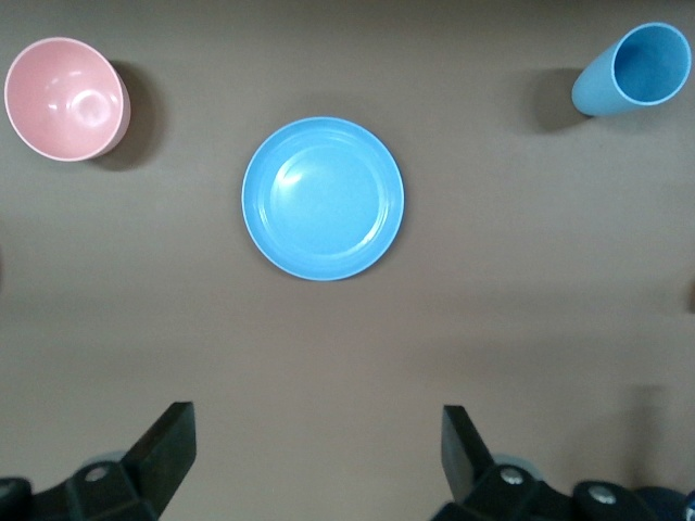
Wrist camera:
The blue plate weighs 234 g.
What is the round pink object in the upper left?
It is a bowl.
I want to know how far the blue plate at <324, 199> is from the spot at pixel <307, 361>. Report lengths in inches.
9
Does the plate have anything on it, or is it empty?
The plate is empty.
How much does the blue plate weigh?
234 g
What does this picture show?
A pink bowl, a blue plate and a blue cup sit on a plain grey-beige surface, with two black gripper parts at the bottom edge.
